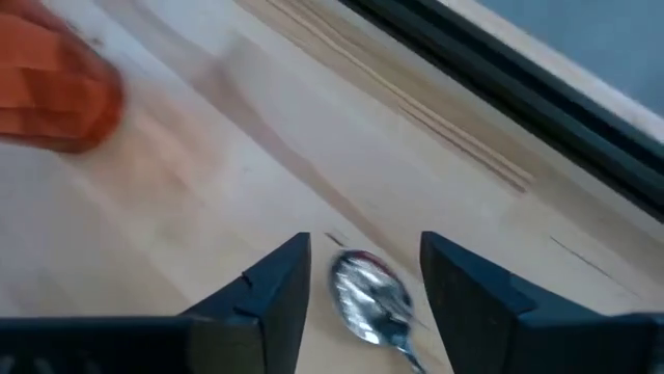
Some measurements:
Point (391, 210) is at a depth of 0.170 metres.
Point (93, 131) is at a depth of 0.192 metres.
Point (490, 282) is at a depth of 0.071 metres.
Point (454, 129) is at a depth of 0.173 metres.
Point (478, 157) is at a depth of 0.169 metres.
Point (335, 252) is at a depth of 0.170 metres.
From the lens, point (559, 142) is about 0.162 metres away.
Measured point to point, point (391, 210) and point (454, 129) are 0.053 metres apart.
